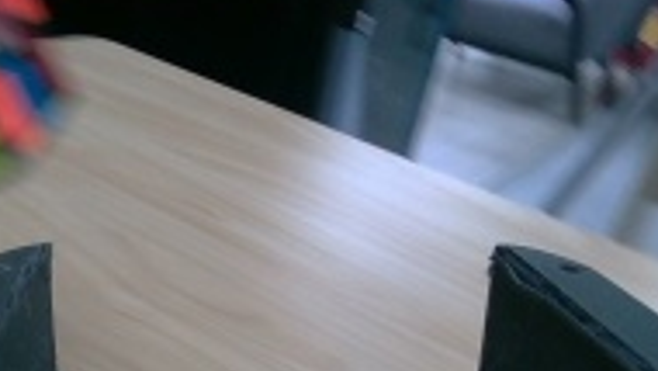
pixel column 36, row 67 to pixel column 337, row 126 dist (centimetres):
166.6
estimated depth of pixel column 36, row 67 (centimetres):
14.2
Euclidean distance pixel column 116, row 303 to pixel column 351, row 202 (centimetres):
18.5
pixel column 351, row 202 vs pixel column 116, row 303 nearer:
pixel column 116, row 303
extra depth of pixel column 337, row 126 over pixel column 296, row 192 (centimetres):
134.8
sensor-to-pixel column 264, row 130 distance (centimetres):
54.5
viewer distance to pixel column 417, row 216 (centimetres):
46.1
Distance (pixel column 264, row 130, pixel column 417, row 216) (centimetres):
14.1
